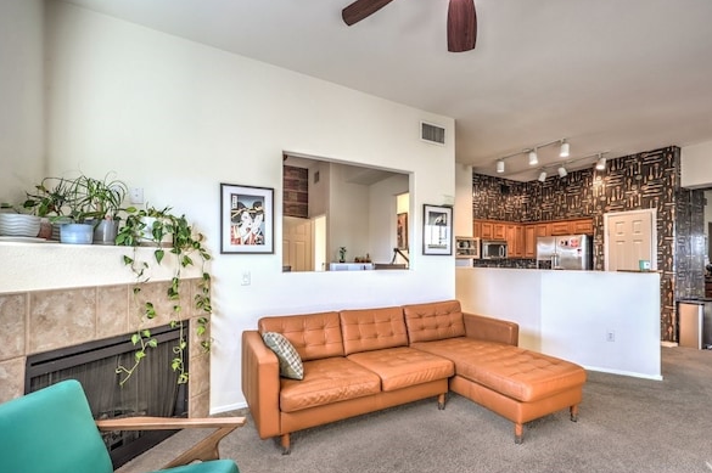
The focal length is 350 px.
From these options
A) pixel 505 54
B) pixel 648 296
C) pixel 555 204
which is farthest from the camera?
pixel 555 204

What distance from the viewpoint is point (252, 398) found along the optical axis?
2.38m

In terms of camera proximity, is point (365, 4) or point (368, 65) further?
point (368, 65)

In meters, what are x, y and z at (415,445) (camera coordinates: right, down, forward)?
(0.41, 1.43, 2.34)

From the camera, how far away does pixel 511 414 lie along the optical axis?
7.74 feet

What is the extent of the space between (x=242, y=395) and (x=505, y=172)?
5.90m

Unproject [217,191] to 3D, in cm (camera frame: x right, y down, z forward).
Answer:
(-115, -37, 295)

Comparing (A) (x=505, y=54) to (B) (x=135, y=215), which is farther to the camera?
(A) (x=505, y=54)

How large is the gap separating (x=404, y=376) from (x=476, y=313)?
9.18 ft

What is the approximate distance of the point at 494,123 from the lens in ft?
14.3

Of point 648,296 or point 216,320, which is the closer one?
point 216,320

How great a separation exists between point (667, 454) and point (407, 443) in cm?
169

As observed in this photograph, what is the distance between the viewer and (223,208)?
116 inches

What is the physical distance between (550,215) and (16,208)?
7.68 metres

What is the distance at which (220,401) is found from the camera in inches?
115

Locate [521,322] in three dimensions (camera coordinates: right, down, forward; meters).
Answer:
(2.19, 1.14, 4.48)

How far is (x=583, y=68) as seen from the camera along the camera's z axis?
3.05 metres

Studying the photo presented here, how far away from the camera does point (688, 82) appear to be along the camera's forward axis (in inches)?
127

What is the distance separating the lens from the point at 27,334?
179 cm

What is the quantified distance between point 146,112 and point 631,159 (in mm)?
6727

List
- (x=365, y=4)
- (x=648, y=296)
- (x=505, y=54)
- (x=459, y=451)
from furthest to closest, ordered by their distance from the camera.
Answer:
1. (x=648, y=296)
2. (x=505, y=54)
3. (x=459, y=451)
4. (x=365, y=4)

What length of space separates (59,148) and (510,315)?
4910 mm

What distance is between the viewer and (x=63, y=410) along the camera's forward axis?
1.42 metres
